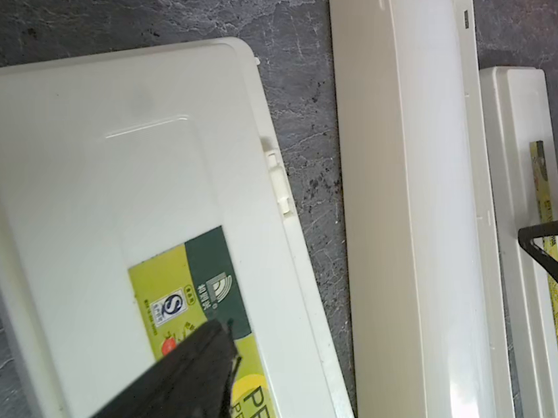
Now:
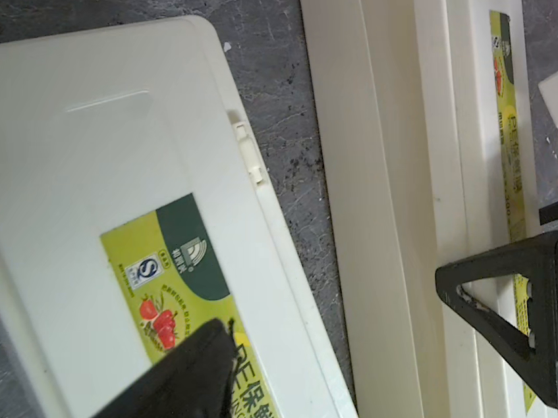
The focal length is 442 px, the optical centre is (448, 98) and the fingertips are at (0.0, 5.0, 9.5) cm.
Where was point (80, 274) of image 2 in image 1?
[104, 309]
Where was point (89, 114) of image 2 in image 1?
[126, 139]
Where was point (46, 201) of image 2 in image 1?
[77, 230]
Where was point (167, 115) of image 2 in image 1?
[202, 142]
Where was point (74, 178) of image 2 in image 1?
[106, 206]
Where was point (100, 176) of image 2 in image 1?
[132, 205]
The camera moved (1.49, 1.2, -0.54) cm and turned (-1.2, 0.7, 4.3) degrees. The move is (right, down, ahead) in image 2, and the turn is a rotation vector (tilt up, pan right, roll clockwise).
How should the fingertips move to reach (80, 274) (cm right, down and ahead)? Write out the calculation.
Match in image 1: (104, 309)
Lens distortion: small
With the camera's turn undone = (104, 309) rotated by (1.2, -0.7, -4.3) degrees = (115, 325)
Shift in y = 325 - 274 = 51 px
Pixels from centre = 325 - 98 = 227 px
Depth = (focal length * move down - pixels from centre * move ahead) / shift = (442 * 1.2 - 227 * (-0.54)) / 51 = (530.4 - (-122.58)) / 51 = 652.98 / 51 = 12.8 cm
Right of the camera: about -10.7 cm
Down from the camera: about 4.8 cm
Offset = (right, down, depth) - fingertips = (-10.7, 4.8, 12.8) - (0.0, 5.0, 9.5) = (-10.7, -0.2, 3.3) cm
Between the fingers? no
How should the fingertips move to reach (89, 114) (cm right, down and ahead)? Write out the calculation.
Match in image 1: (126, 139)
Lens distortion: small
With the camera's turn undone = (126, 139) rotated by (1.2, -0.7, -4.3) degrees = (122, 154)
Shift in y = 154 - 114 = 40 px
Pixels from centre = 154 - 98 = 56 px
Depth = (focal length * move down - pixels from centre * move ahead) / shift = (442 * 1.2 - 56 * (-0.54)) / 40 = (530.4 - (-30.24)) / 40 = 560.64 / 40 = 14.0 cm
Right of the camera = (x - centre x) * depth / focal length = (89 - 448) * 14.0 / 442 = -11.4 cm
Down from the camera = (y - centre y) * depth / focal length = (114 - 98) * 14.0 / 442 = 0.5 cm
Offset = (right, down, depth) - fingertips = (-11.4, 0.5, 14.0) - (0.0, 5.0, 9.5) = (-11.4, -4.5, 4.5) cm
Between the fingers? no
